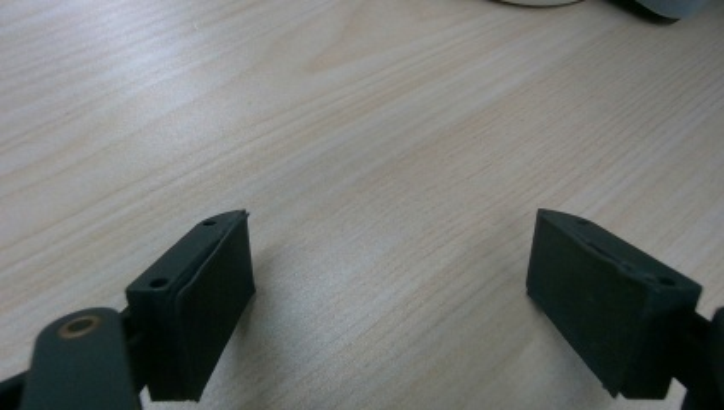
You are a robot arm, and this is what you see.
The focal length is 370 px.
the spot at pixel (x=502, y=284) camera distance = 107 mm
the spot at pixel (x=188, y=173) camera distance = 123 mm
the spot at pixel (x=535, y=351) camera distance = 99 mm
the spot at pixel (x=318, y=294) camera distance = 105 mm
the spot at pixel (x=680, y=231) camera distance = 117 mm
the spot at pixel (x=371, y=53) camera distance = 154 mm
